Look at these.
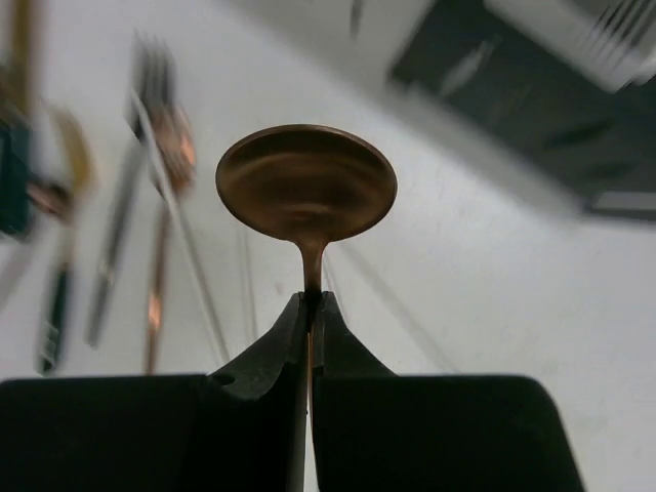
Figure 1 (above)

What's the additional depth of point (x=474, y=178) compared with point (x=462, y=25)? 13.8cm
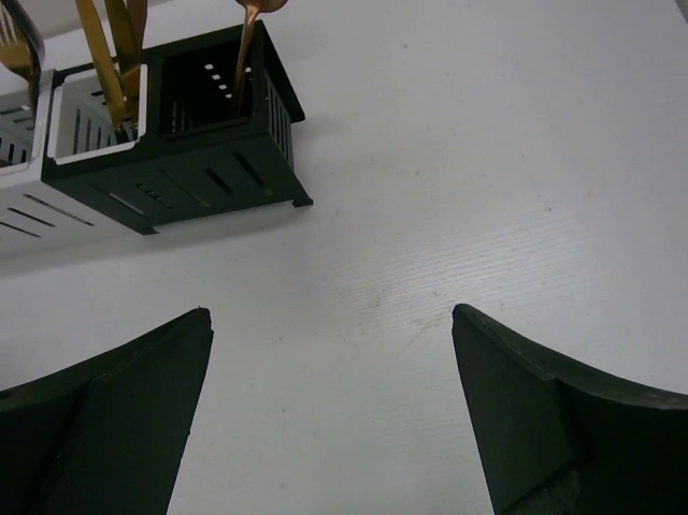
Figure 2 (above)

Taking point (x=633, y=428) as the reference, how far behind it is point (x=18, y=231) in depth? 35.5cm
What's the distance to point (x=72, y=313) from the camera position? 44.0cm
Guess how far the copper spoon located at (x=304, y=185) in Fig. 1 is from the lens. 13.6cm
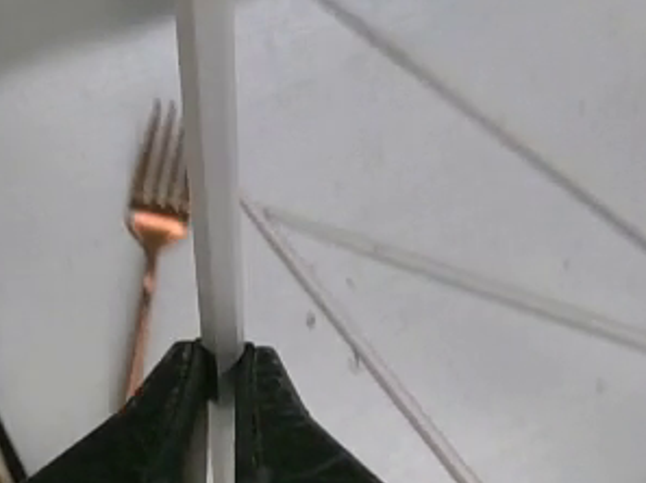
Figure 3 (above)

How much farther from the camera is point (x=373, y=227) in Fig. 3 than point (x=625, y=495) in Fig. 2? 32.2cm
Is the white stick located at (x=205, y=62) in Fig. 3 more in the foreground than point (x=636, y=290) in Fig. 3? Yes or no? yes
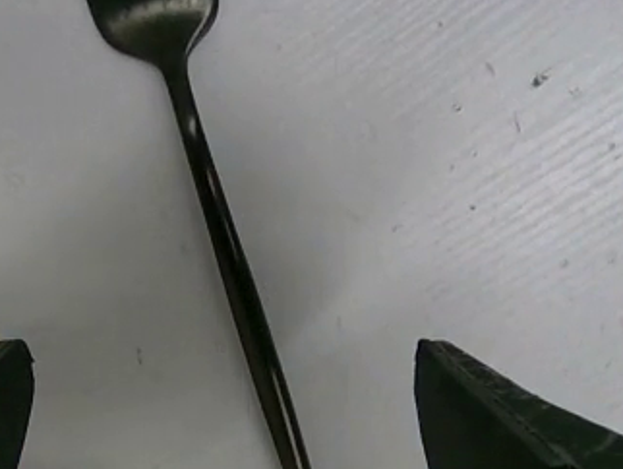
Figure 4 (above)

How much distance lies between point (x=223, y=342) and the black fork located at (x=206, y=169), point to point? 4.2cm
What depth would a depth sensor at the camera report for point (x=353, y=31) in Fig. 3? 38.0cm
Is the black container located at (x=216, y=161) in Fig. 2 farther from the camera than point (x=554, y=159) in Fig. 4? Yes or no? yes
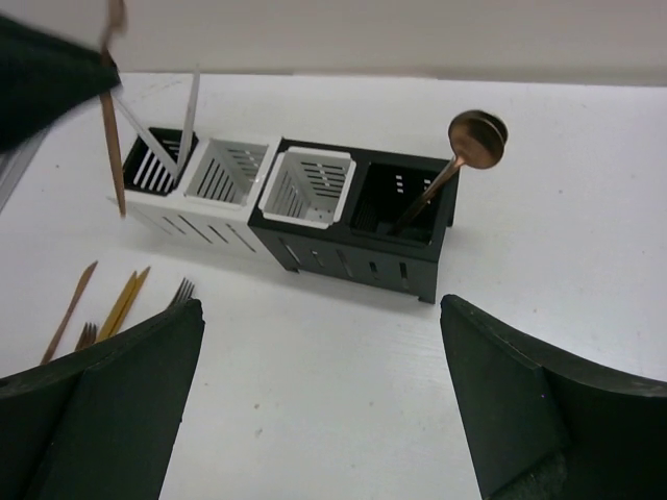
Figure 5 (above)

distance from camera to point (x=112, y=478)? 8.9cm
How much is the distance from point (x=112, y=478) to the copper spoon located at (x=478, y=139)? 32.9cm
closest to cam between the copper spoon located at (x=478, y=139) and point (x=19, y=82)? point (x=19, y=82)
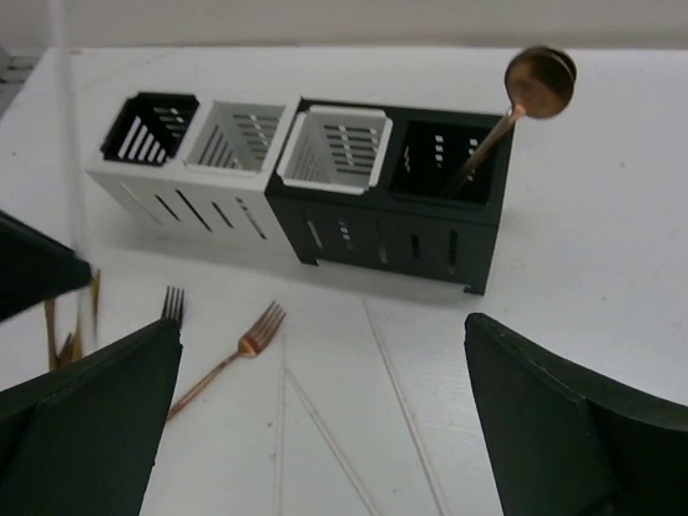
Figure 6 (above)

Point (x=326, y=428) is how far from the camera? 43.7cm
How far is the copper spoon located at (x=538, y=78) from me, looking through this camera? 34.8cm
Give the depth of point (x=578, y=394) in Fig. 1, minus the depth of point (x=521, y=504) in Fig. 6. 22.2cm
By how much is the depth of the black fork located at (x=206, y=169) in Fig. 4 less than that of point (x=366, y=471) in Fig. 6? 24.9cm
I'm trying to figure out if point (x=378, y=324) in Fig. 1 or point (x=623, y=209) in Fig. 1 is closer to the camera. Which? point (x=623, y=209) in Fig. 1
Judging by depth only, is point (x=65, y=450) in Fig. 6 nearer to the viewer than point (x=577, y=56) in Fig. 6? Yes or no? yes
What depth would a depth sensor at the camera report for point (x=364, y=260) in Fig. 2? 39.8cm
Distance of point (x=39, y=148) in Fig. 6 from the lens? 67.2cm
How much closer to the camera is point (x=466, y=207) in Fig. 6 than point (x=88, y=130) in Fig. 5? 34.2cm
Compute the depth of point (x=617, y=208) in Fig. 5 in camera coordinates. 47.1cm
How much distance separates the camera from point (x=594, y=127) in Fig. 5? 51.7cm
